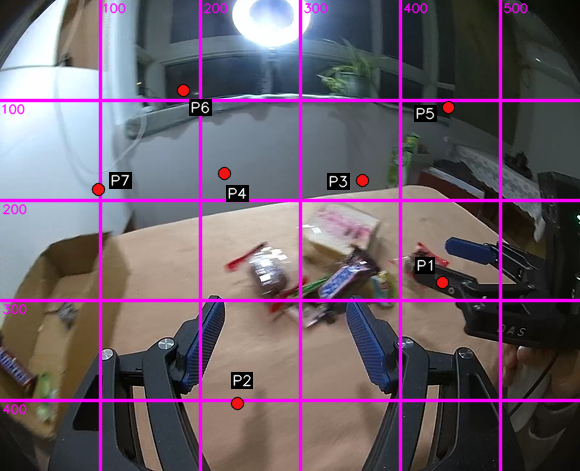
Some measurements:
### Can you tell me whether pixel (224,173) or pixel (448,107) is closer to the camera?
Pixel (224,173).

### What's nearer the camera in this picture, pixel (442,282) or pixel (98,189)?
Pixel (442,282).

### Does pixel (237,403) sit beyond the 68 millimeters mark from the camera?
Yep.

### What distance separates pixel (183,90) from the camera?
About 1066 millimeters.

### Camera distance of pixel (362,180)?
About 934 millimeters.

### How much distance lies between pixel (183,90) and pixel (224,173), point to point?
About 916 millimeters.

